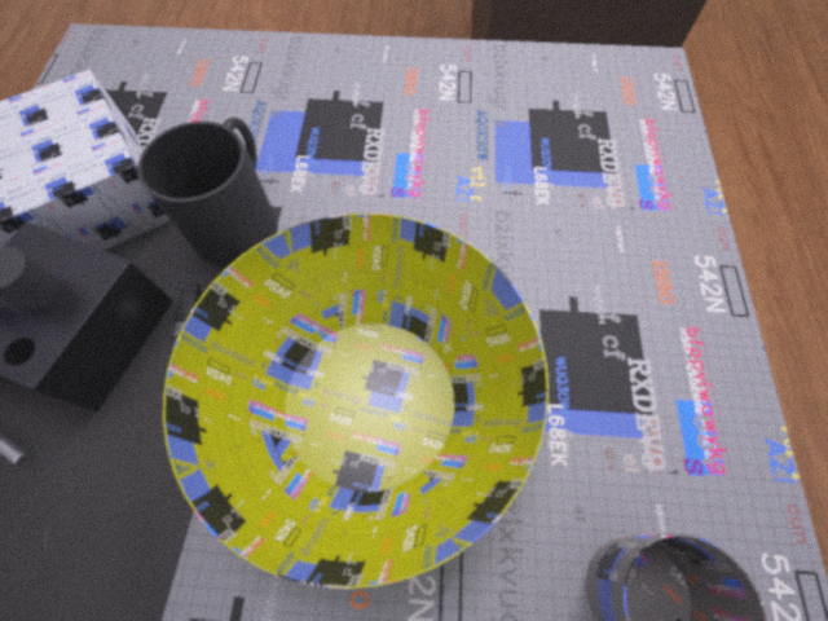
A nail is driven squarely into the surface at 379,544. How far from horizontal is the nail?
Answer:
31 deg
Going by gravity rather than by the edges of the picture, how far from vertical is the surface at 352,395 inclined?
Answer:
90 deg
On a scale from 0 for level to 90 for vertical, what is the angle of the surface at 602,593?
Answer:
87 deg
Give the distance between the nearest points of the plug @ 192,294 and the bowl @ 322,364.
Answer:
8.3 cm
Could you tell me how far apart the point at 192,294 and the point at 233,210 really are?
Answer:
9.4 cm
